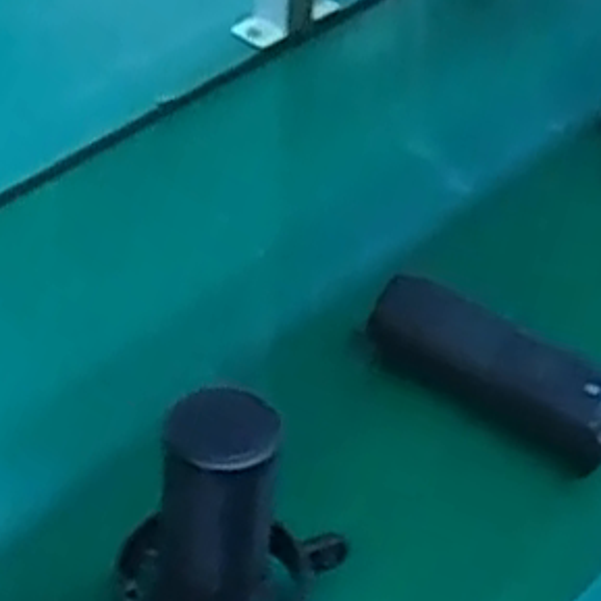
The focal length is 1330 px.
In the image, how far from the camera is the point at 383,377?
81.4 cm

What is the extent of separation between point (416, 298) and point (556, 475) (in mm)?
133

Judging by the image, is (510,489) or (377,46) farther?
(377,46)

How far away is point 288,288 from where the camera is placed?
3.370 ft

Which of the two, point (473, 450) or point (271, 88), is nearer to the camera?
point (473, 450)

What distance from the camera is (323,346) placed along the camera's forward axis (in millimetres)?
816

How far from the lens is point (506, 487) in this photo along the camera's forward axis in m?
0.797

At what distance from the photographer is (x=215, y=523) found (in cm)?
60.5

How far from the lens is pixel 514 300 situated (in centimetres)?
105.9

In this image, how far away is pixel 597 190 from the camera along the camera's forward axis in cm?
99.0

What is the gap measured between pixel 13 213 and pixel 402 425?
1.149 feet

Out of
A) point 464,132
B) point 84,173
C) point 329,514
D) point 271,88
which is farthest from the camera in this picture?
point 464,132

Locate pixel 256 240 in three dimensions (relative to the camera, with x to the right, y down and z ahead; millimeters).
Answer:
(-34, -46, 1022)

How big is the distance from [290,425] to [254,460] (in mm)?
205

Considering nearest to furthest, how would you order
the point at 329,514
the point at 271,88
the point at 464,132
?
the point at 329,514
the point at 271,88
the point at 464,132

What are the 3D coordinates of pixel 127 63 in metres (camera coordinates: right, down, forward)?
(-0.143, -0.196, 1.099)

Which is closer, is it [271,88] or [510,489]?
[510,489]

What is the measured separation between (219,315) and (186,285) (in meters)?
0.034

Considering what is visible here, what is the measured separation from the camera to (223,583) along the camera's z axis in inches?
24.57

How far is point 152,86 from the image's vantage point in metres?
1.099

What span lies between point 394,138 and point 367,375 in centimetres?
59.8

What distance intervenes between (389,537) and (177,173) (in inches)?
13.56

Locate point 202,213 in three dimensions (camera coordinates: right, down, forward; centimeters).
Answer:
(-7.3, -6.5, 99.4)
